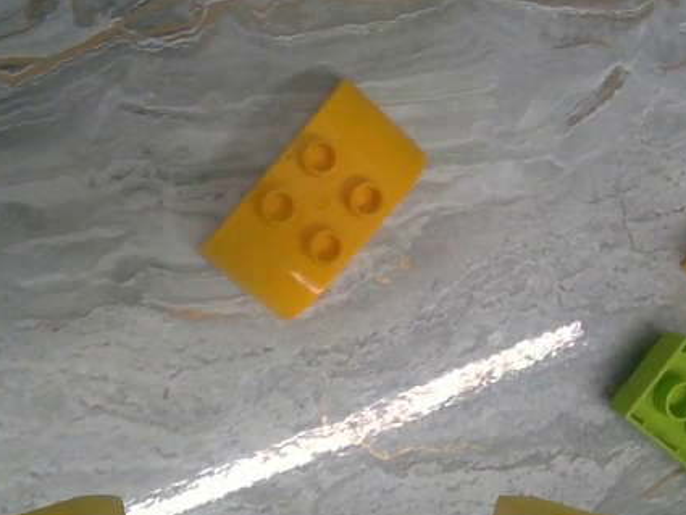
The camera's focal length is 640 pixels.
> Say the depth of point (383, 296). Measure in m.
0.191 m
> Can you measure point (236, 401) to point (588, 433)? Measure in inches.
4.6 in
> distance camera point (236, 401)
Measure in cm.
18.5 cm
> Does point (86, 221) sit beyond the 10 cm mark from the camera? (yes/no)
yes
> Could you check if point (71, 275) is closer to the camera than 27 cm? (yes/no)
yes
